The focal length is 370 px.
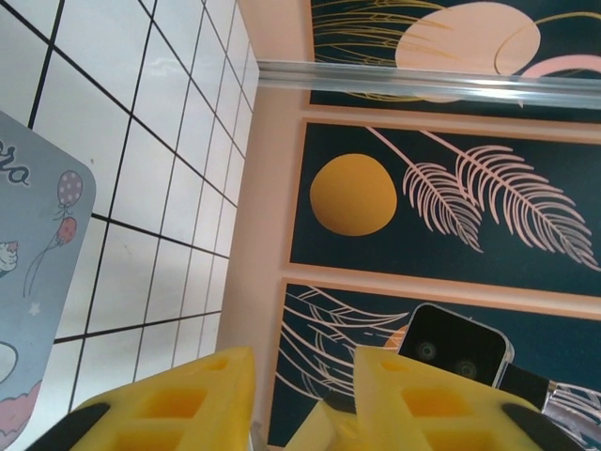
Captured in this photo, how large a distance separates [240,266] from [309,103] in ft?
1.256

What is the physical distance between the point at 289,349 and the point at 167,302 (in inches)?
13.26

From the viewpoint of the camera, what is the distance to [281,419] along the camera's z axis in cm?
71.0

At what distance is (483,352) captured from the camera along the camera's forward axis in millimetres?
159

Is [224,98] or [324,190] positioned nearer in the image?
[224,98]

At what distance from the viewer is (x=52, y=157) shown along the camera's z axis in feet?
0.524

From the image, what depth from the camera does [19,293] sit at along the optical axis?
15.1cm

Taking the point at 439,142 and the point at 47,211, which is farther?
the point at 439,142

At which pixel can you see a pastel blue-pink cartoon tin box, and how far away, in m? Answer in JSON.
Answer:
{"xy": [38, 282], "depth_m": 0.160}

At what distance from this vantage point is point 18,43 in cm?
22.1

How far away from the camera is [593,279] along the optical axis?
0.694 metres

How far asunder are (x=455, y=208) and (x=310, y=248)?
305 mm

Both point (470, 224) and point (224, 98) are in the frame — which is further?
point (470, 224)

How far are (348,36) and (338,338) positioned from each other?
0.580 m

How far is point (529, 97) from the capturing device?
0.761 metres

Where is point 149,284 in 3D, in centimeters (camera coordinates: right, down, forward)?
(-16.6, 6.3, 41.3)

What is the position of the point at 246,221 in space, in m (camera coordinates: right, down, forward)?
(-0.105, -0.013, 0.752)

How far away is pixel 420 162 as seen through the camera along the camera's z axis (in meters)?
0.770
